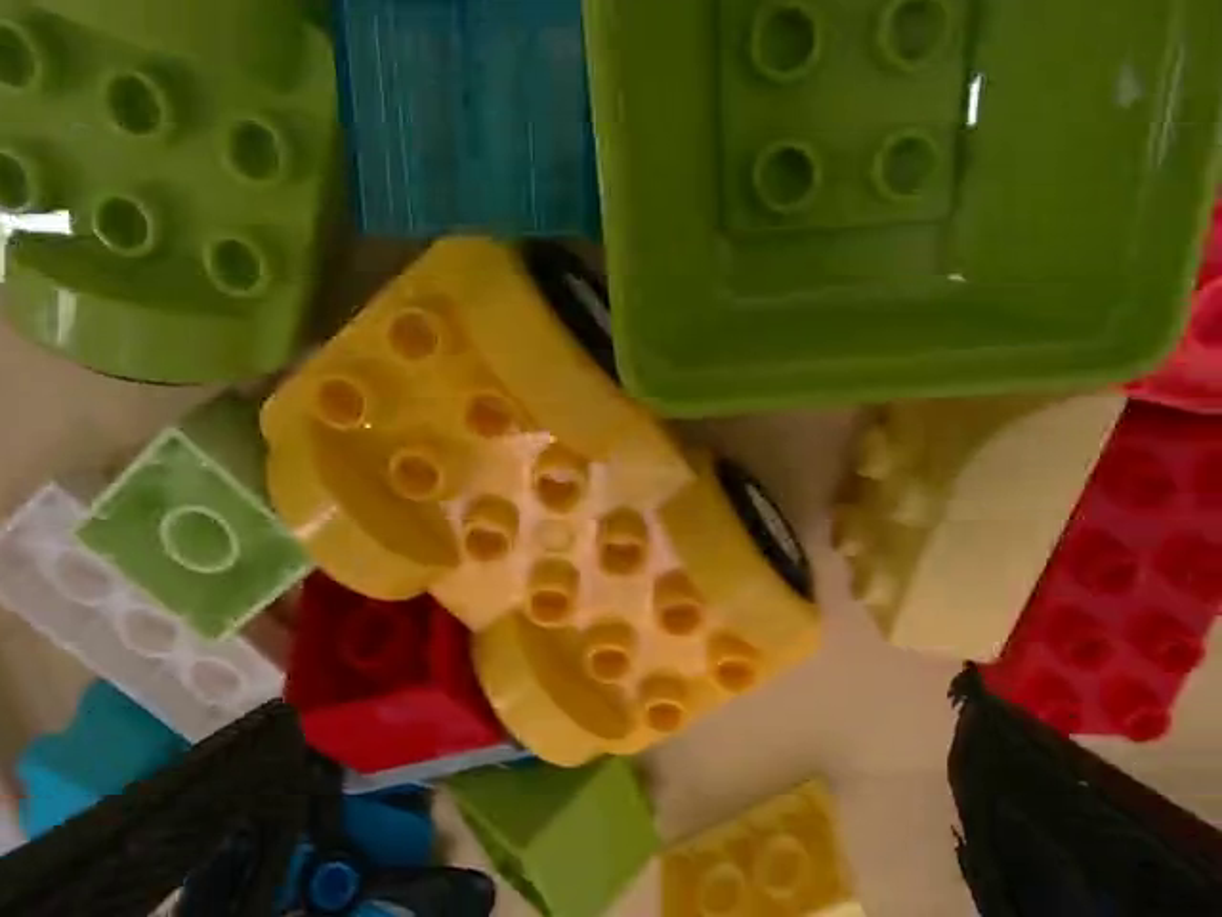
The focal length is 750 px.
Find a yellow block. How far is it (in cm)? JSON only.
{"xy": [965, 488], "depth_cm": 11.2}
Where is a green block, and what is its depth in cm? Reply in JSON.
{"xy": [188, 526], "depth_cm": 12.9}
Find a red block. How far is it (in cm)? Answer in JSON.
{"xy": [384, 692], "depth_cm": 13.2}
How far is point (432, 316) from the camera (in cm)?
11.0
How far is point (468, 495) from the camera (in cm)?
12.3
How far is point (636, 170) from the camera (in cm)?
8.4
